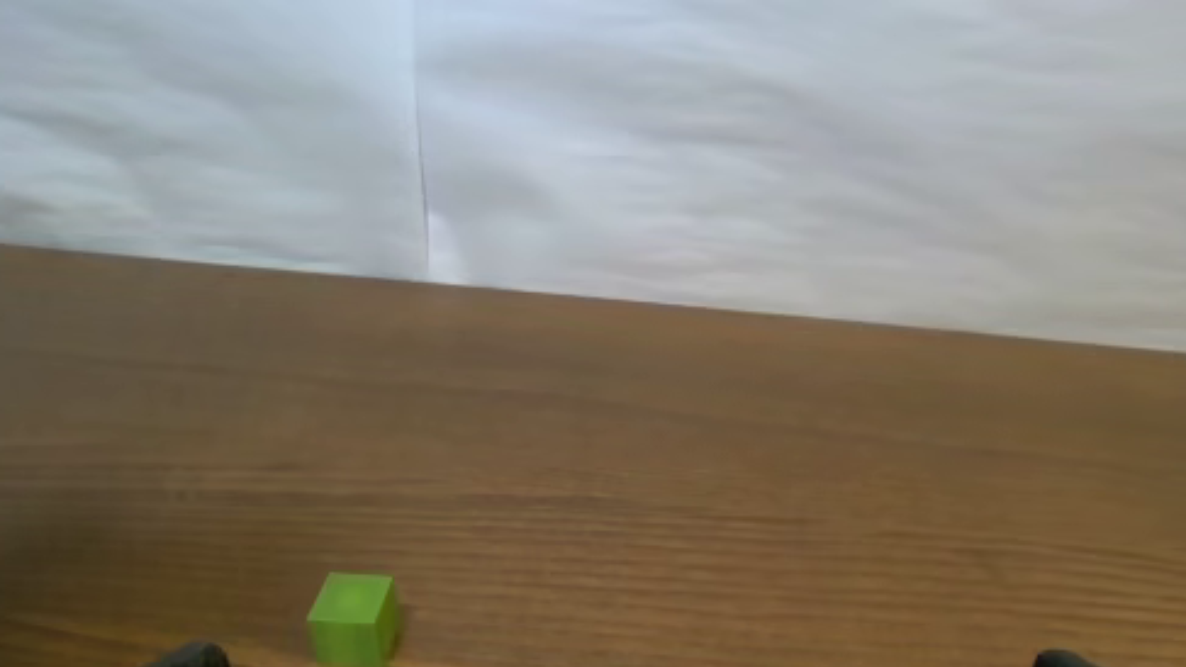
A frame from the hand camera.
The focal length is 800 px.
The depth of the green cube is 31 cm.
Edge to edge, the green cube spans 3 cm.
